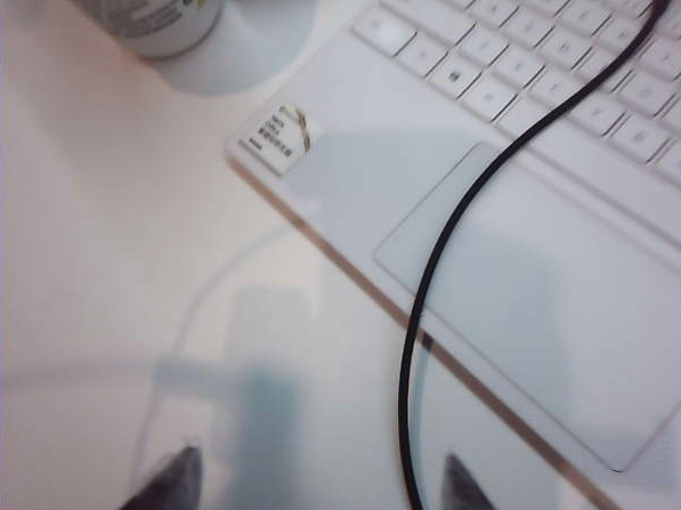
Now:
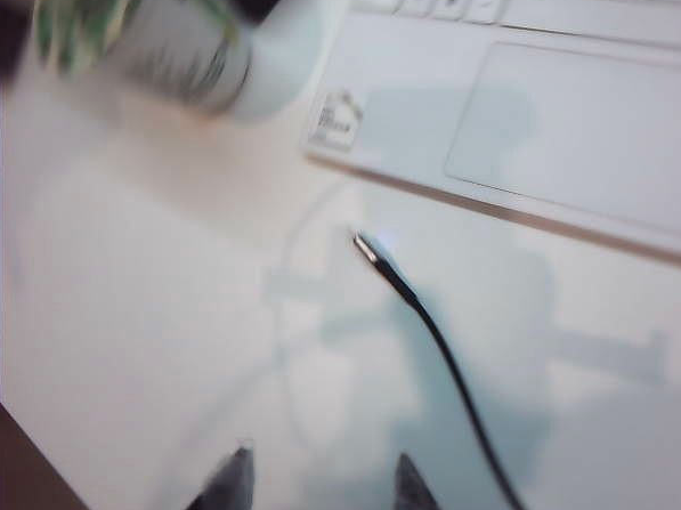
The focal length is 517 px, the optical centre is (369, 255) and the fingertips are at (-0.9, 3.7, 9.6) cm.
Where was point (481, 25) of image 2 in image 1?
[477, 118]
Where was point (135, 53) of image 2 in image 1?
out of view
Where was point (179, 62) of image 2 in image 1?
out of view
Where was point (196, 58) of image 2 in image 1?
out of view
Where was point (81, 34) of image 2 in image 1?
out of view
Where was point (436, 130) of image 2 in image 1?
[382, 205]
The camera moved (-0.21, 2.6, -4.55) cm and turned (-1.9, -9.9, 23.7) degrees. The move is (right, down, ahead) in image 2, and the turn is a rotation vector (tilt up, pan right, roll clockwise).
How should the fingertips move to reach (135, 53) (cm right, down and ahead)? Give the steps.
In image 1: out of view, so can't triangulate
Depth ≈ 27.6 cm
Right of the camera = (x - centre x) · depth / focal length = (135 - 369) · 27.6 / 517 = -12.5 cm
Down from the camera = (y - centre y) · depth / focal length = (53 - 255) · 27.6 / 517 = -10.8 cm
From the fingertips = (right, down, depth) - fingertips = (-12.5, -10.8, 27.6) - (-0.9, 3.7, 9.6) = (-11.6, -14.5, 18.0) cm
Between the fingers? no
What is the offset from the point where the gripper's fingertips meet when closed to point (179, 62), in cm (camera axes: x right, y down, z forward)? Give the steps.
In image 1: out of view, so can't triangulate
Depth ≈ 29.5 cm
Right of the camera ≈ -10.7 cm
Down from the camera ≈ -10.9 cm
From the fingertips = (right, down, depth) - fingertips = (-10.7, -10.9, 29.5) - (-0.9, 3.7, 9.6) = (-9.8, -14.6, 19.9) cm
Between the fingers? no
